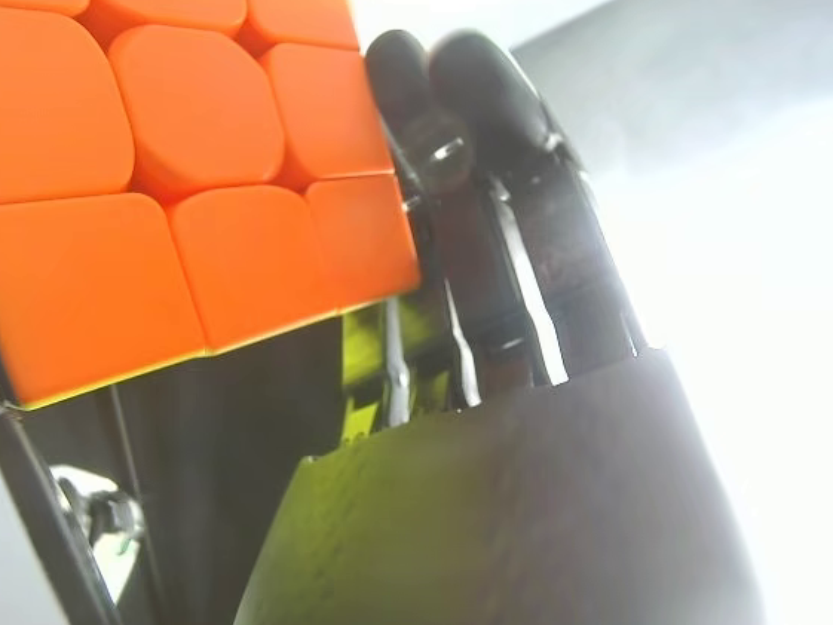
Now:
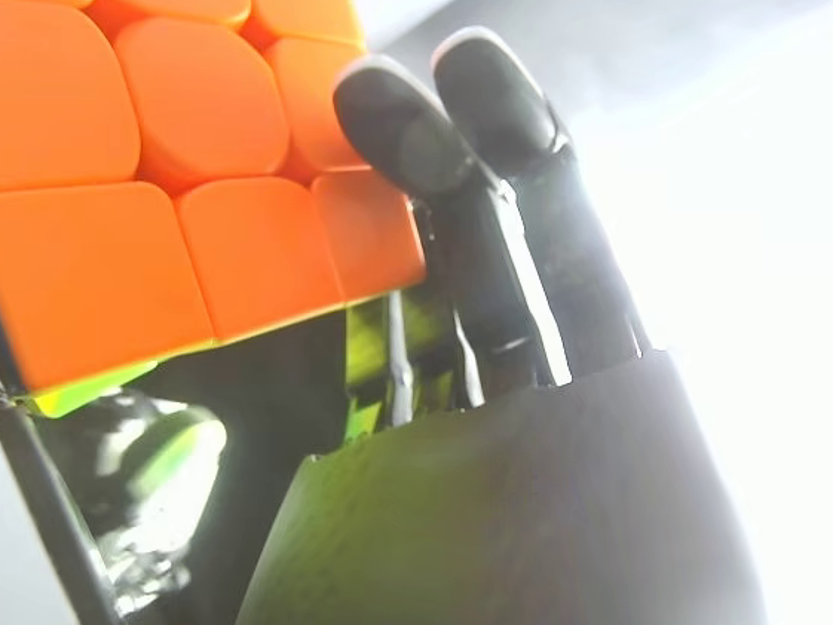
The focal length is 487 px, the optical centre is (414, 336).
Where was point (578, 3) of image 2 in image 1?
[611, 69]
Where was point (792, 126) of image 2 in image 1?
[810, 200]
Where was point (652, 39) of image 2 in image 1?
[681, 108]
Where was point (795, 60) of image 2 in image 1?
[815, 139]
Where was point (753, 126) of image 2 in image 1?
[773, 197]
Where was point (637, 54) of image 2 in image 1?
[666, 120]
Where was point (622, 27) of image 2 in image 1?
[653, 95]
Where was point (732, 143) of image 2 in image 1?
[753, 210]
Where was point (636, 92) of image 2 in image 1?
[662, 156]
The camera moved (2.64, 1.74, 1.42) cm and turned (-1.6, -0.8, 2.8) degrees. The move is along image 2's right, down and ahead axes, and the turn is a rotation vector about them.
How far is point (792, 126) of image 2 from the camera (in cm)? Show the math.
Same point in image 1: (810, 200)
Lens distortion: small
Corrected for the turn = (810, 200) rotated by (1.6, 0.8, -2.8) degrees = (817, 164)
Shift in y = 164 - 126 = 38 px
Pixels from centre = 164 - 336 = -172 px
Depth = (focal length × move down - pixels from centre × move ahead) / shift = (487 × 1.74 - (-172) × 1.42) / 38 = (847.38 - (-244.24)) / 38 = 1091.62 / 38 = 28.7 cm
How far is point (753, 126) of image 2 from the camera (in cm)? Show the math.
Same point in image 1: (773, 197)
Lens distortion: small
Corrected for the turn = (773, 197) rotated by (1.6, 0.8, -2.8) degrees = (779, 163)
Shift in y = 163 - 126 = 37 px
Pixels from centre = 163 - 336 = -173 px
Depth = (focal length × move down - pixels from centre × move ahead) / shift = (487 × 1.74 - (-173) × 1.42) / 37 = (847.38 - (-245.66)) / 37 = 1093.04 / 37 = 29.5 cm
